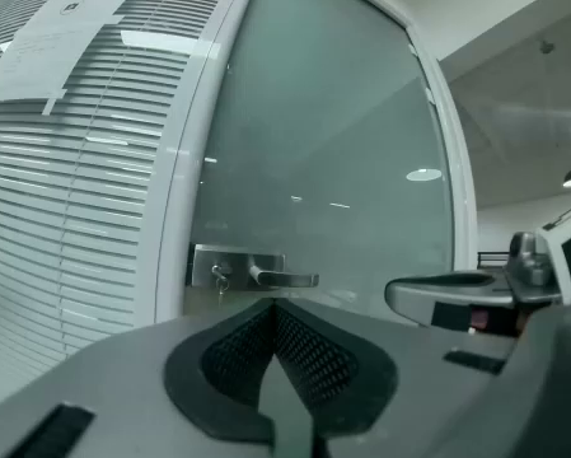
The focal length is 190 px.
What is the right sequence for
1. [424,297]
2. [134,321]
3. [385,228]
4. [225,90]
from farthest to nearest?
1. [385,228]
2. [225,90]
3. [134,321]
4. [424,297]

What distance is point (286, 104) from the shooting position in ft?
1.158

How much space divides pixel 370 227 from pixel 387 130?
28.5cm

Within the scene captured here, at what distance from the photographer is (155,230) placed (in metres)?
0.233

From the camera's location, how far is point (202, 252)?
0.986ft

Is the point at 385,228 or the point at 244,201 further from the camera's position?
the point at 385,228

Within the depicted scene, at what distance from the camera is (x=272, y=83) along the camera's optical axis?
339mm

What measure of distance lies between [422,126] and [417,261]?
1.507ft

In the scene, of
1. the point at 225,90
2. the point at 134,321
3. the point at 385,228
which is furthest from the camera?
the point at 385,228

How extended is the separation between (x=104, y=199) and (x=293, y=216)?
32.4cm

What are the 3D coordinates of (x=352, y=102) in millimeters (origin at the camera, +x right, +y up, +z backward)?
(182, 322, -421)

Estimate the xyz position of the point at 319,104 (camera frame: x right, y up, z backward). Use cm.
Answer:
(8.4, 28.3, -38.4)

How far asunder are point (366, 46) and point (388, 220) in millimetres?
589

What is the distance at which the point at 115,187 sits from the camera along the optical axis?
0.739 feet

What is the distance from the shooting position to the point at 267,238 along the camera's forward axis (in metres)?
0.348

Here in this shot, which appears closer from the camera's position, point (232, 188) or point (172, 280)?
point (172, 280)

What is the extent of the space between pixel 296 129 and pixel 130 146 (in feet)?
1.028

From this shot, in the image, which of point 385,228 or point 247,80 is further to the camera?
point 385,228

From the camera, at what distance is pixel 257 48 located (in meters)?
0.321

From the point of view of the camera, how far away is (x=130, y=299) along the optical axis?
240mm

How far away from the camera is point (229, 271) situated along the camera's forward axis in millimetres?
315

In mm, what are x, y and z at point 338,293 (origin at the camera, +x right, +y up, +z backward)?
(116, -140, -409)

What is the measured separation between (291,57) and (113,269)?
56.8 cm
